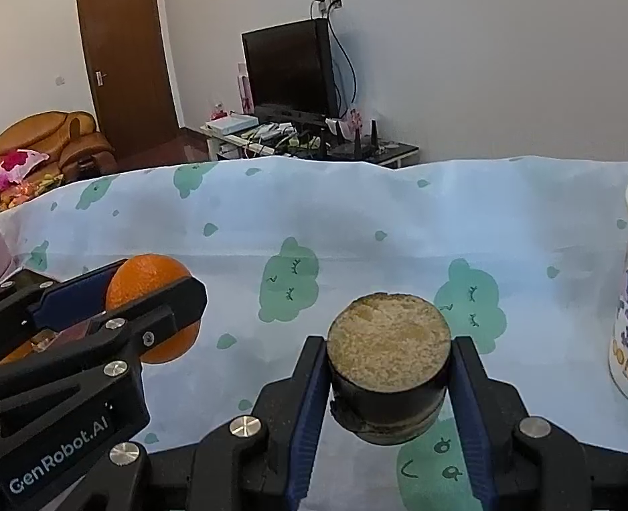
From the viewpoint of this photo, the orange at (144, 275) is 15.9 centimetres away.
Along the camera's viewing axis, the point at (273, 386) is 9.9 centimetres out.
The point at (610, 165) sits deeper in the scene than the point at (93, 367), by 12.7 centimetres.
